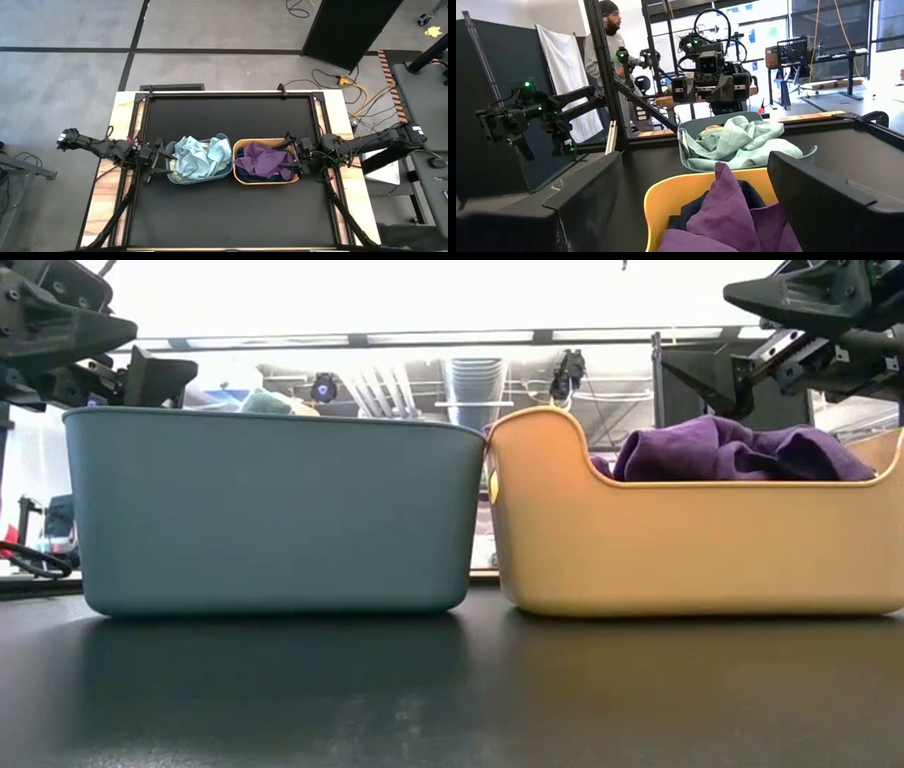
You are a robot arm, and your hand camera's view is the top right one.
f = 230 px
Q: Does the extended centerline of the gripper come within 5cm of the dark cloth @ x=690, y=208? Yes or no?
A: No
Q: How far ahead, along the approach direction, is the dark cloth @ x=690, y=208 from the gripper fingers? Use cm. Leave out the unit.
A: 10.5
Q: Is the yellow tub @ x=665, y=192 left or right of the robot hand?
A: left
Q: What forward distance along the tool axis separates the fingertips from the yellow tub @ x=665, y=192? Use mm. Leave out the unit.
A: 126
